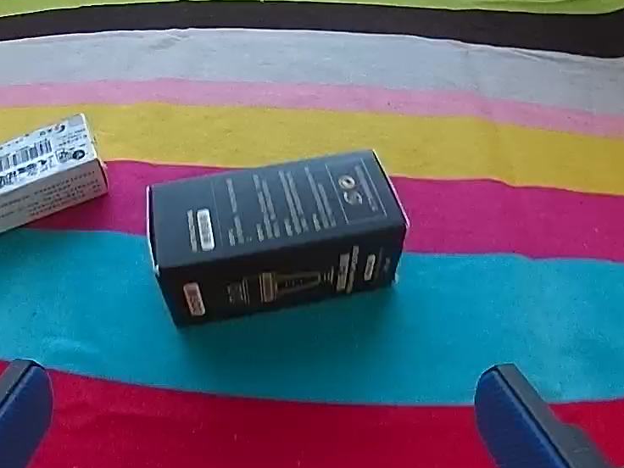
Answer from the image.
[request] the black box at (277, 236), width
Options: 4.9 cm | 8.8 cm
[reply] 4.9 cm
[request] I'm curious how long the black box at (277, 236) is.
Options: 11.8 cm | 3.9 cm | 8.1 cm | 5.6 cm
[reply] 8.1 cm
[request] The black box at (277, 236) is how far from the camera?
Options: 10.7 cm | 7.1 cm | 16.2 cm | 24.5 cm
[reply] 16.2 cm
